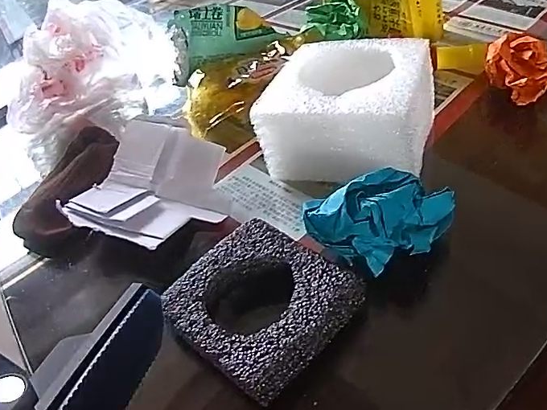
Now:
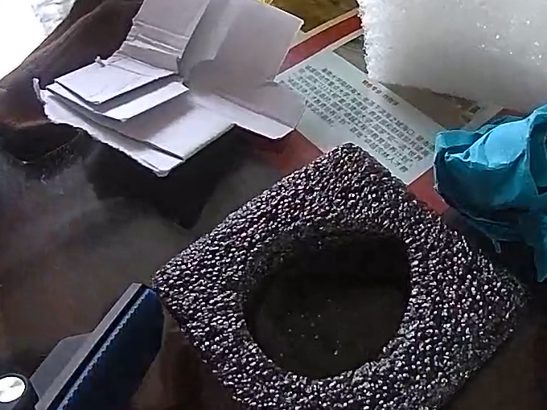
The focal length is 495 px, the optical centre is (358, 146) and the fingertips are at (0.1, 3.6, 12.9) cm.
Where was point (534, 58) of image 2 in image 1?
[363, 150]
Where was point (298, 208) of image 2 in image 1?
[229, 255]
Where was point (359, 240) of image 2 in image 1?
[266, 268]
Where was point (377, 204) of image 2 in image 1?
[272, 247]
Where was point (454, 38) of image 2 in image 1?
[314, 147]
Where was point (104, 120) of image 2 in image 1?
[110, 221]
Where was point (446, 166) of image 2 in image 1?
[309, 219]
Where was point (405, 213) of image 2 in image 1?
[287, 249]
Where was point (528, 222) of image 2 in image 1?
[358, 243]
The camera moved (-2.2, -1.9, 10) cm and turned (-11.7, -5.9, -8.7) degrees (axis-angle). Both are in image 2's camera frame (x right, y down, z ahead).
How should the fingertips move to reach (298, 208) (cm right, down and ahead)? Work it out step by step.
Same point in image 1: (229, 255)
Lens distortion: small
Without the rotation = (229, 255) rotated by (11.7, 5.9, 8.7) degrees = (277, 135)
Parallax in y = 135 - 208 = -73 px
Pixels from centre = 135 - 146 = -11 px
Depth = (focal length · move down - pixels from centre · move ahead) / parallax = (495 · (-1.9) - (-11) · 10) / (-73) = (-940.5 - (-110)) / (-73) = -830.5 / (-73) = 11.4 cm
Right of the camera = (x - centre x) · depth / focal length = (298 - 358) · 11.4 / 495 = -1.4 cm
Down from the camera = (y - centre y) · depth / focal length = (208 - 146) · 11.4 / 495 = 1.4 cm
From the fingertips = (right, down, depth) - fingertips = (-1.4, 1.4, 11.4) - (0.1, 3.6, 12.9) = (-1.5, -2.2, -1.5) cm
Between the fingers? no
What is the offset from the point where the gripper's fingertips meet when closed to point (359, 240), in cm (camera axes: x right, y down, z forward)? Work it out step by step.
Same point in image 1: (266, 268)
Lens distortion: small
Without the rotation = (266, 268) rotated by (11.7, 5.9, 8.7) degrees = (310, 153)
Parallax in y = 153 - 240 = -87 px
Pixels from centre = 153 - 146 = 7 px
Depth = (focal length · move down - pixels from centre · move ahead) / parallax = (495 · (-1.9) - 7 · 10) / (-87) = (-940.5 - 70) / (-87) = -1010.5 / (-87) = 11.6 cm
Right of the camera = (x - centre x) · depth / focal length = (359 - 358) · 11.6 / 495 = 0.0 cm
Down from the camera = (y - centre y) · depth / focal length = (240 - 146) · 11.6 / 495 = 2.2 cm
From the fingertips = (right, down, depth) - fingertips = (0.0, 2.2, 11.6) - (0.1, 3.6, 12.9) = (-0.1, -1.4, -1.3) cm
Between the fingers? maybe
